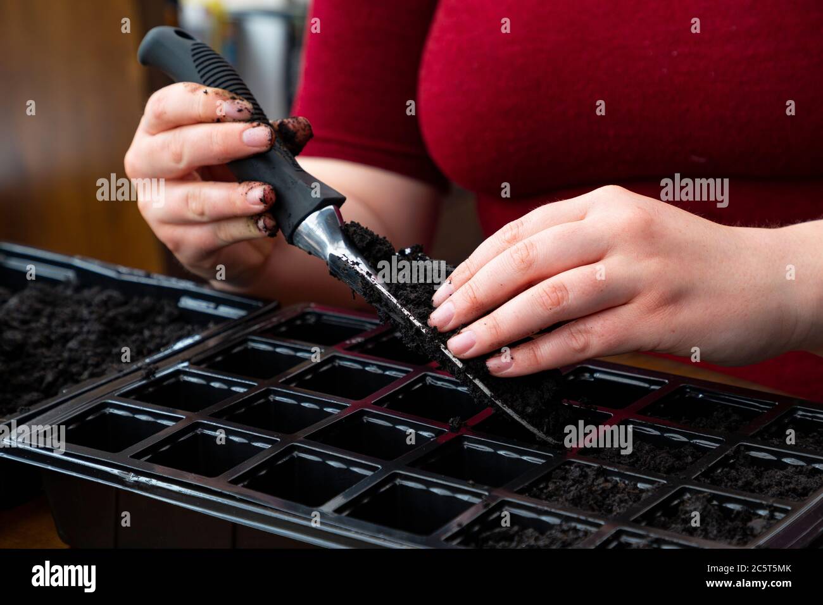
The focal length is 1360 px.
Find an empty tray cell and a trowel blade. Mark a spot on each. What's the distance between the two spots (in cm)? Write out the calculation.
Empty tray cell: pixel (304, 475), depth ≈ 54.2 cm
Trowel blade: pixel (403, 315), depth ≈ 55.4 cm
Difference across the image ≈ 7.5 cm
Depth difference = 55.4 − 54.2 = 1.2 cm
Distance = √(difference across the image² + depth difference²) = √(7.5² + 1.2²) = 7.6 cm
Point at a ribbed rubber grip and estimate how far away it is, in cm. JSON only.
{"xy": [252, 168], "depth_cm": 62.2}
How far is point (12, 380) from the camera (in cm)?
64.7
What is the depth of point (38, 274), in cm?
80.2
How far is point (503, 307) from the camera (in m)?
0.53
